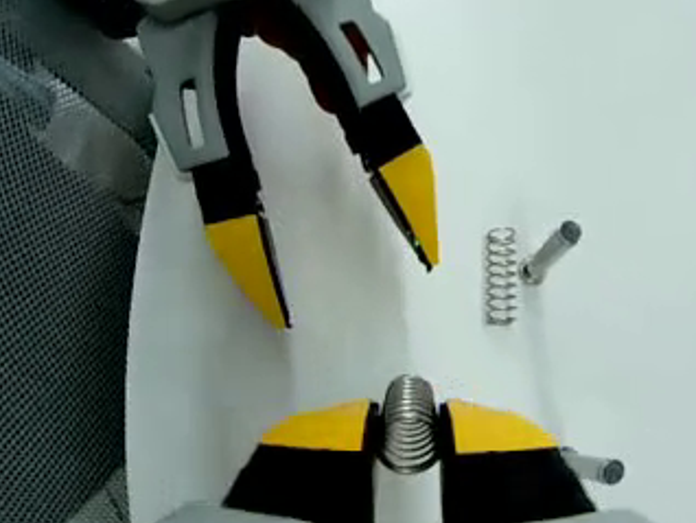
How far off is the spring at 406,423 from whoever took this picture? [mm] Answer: roughly 112 millimetres
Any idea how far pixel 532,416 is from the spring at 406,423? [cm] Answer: roughly 13.6 centimetres
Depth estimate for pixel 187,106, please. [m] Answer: roughly 0.162 metres
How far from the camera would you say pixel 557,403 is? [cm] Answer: roughly 21.6 centimetres
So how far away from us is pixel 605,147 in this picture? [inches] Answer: roughly 10.3 inches
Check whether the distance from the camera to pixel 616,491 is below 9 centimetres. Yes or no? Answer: no
